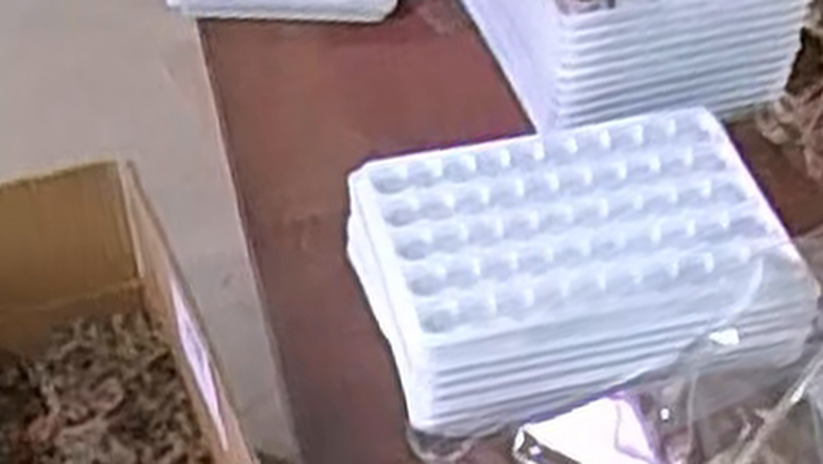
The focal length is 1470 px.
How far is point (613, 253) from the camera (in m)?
0.45
